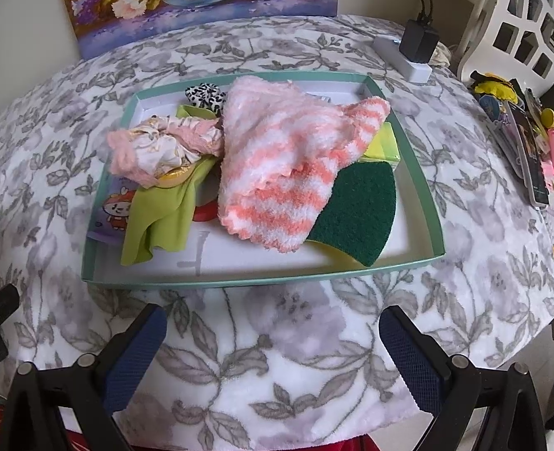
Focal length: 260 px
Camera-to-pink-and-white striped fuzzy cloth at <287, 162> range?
approximately 15.7cm
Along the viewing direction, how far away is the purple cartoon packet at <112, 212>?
approximately 17.4cm
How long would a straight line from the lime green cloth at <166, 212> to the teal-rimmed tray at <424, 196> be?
approximately 21.3cm
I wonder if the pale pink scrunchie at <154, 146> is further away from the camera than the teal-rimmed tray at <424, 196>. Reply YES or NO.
NO
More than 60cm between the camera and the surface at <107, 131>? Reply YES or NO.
NO
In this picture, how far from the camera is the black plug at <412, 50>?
approximately 28.2cm
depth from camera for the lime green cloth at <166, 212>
approximately 17.5cm
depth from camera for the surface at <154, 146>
approximately 15.3cm
